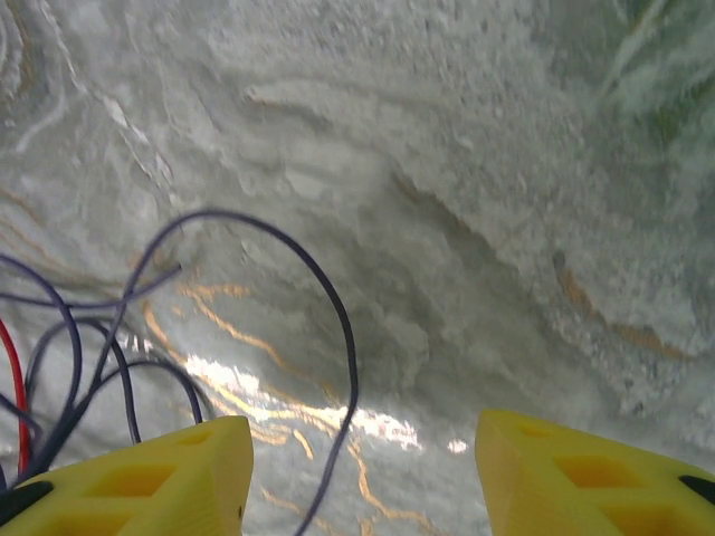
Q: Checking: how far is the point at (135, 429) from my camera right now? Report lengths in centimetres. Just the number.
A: 12.2
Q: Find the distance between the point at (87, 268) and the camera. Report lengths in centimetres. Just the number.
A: 11.5
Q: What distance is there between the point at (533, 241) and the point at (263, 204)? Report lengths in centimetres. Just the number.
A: 6.4
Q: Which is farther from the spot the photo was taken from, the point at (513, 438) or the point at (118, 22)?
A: point at (118, 22)
